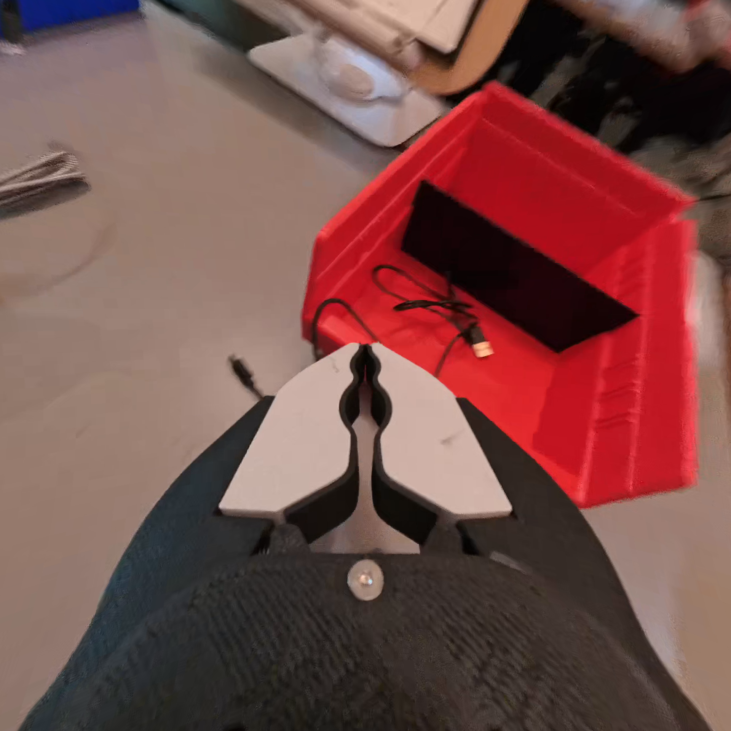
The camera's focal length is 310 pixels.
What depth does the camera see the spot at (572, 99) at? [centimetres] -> Roughly 116.5cm from the viewpoint.
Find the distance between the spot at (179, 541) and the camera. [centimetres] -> 5.9cm.
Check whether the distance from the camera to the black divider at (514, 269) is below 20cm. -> No.
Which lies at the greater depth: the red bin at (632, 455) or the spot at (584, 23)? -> The spot at (584, 23) is further away.
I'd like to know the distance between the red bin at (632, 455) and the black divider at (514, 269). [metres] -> It comes to 0.155m.
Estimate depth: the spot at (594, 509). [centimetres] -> About 23.9cm from the camera.
